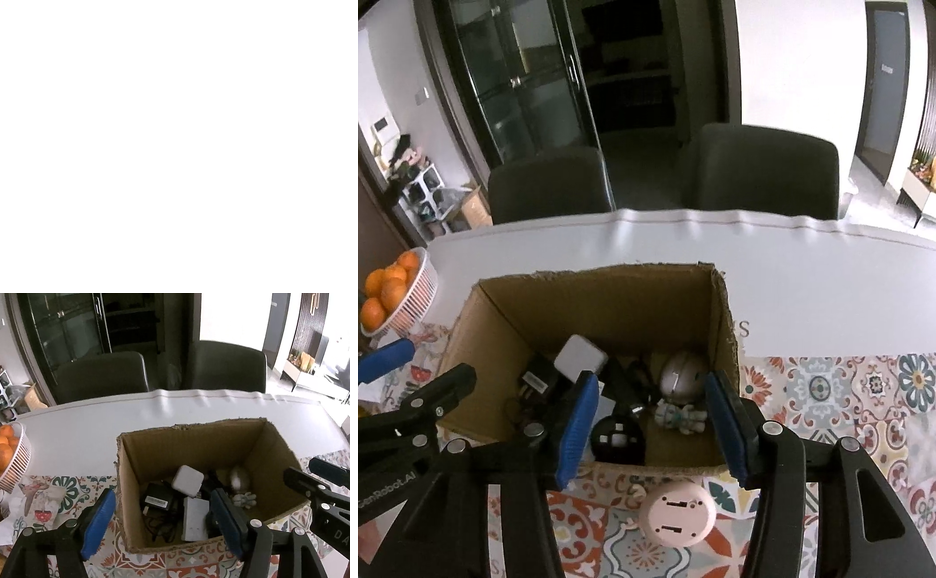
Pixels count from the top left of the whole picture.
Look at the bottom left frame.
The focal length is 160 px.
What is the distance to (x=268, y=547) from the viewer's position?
0.176ft

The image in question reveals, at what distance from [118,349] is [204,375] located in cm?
263.1

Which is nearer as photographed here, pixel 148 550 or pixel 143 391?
pixel 148 550

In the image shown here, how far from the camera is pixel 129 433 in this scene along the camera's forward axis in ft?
0.683

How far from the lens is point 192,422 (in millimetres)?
440

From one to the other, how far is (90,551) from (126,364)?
21.83 inches

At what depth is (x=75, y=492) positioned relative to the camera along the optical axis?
29.6 cm

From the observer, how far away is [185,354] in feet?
4.758

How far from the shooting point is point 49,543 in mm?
52

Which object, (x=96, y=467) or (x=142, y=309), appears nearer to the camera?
(x=96, y=467)

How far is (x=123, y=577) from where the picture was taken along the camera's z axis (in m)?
0.195

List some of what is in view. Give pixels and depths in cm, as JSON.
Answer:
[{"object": "black adapter", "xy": [157, 499], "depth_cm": 25.8}, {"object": "flat white block", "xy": [196, 518], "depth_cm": 24.0}]

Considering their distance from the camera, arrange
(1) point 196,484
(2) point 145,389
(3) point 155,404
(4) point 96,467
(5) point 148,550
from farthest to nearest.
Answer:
1. (2) point 145,389
2. (3) point 155,404
3. (4) point 96,467
4. (1) point 196,484
5. (5) point 148,550

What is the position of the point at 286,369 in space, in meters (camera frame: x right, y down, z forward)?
(1.787, -1.084, 2.020)

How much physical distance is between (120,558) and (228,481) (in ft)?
0.842

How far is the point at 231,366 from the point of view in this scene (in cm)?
65.6

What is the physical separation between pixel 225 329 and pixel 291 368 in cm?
160.7

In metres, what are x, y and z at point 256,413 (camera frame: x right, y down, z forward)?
(0.264, -0.076, 0.480)
